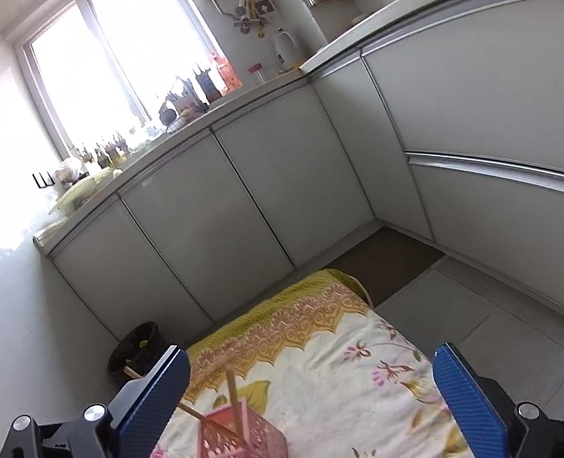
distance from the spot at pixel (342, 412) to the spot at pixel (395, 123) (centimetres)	71.1
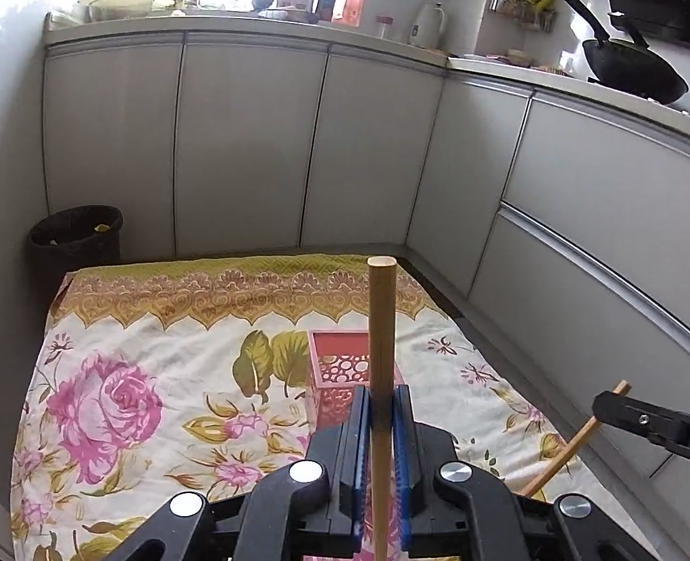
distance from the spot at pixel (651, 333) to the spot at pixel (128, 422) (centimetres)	87.4
